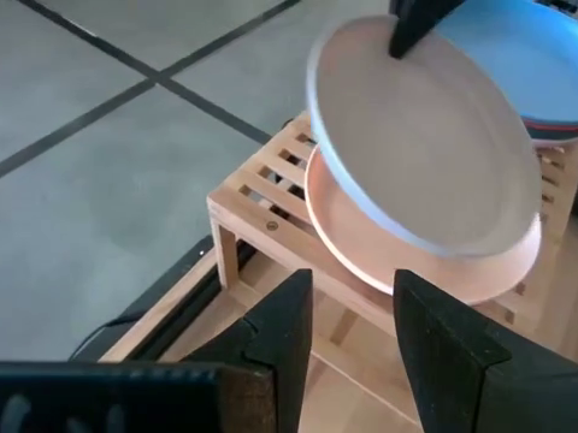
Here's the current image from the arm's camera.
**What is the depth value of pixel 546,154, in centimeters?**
That's 36.4 centimeters.

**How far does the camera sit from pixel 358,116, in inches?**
10.2 inches.

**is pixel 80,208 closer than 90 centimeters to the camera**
No.

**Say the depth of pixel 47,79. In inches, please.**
Maybe 76.3 inches.

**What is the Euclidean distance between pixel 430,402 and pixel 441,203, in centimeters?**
I get 19.0 centimeters.

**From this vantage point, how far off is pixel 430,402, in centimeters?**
Close to 7.8 centimeters.

